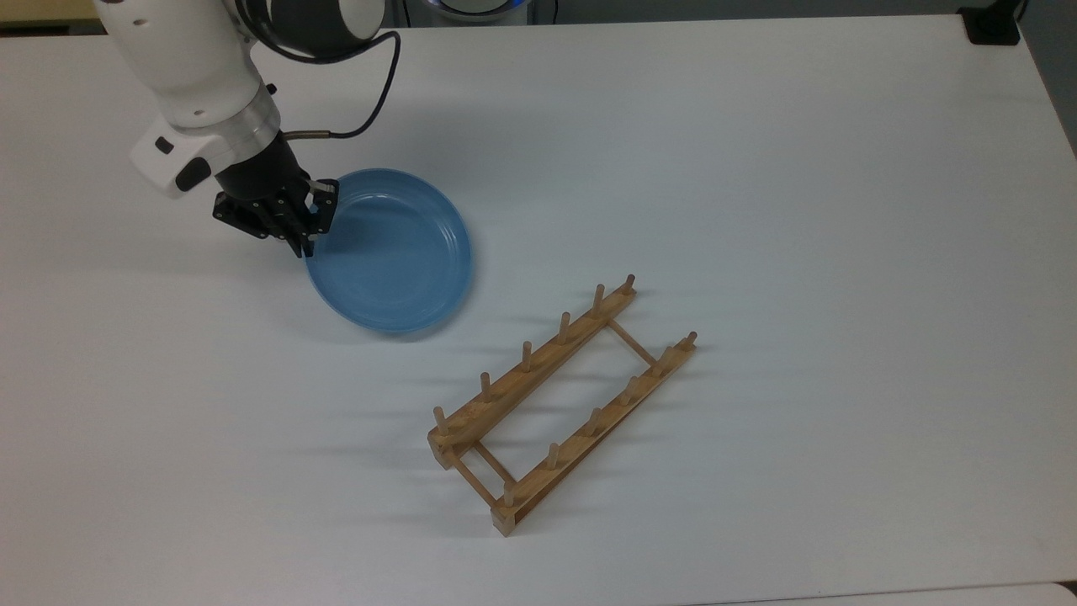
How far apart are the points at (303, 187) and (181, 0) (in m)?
0.224
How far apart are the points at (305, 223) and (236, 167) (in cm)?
12.5
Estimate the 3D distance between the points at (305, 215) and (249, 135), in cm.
16.0
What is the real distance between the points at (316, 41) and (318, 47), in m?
0.005
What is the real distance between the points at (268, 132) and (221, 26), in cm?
10.4
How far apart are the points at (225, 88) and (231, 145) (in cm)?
5.3
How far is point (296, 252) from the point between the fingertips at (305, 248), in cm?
1.6
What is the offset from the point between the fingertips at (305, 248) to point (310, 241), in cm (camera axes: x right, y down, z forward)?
1.2, -0.6, -2.1
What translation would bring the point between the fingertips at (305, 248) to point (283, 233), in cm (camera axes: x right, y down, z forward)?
-1.0, -1.3, -4.4
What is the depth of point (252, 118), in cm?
63.7
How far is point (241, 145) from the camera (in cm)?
64.6
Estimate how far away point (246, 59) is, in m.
0.631
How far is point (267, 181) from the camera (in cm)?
69.5
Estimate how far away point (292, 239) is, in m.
0.808
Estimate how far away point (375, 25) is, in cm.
61.6
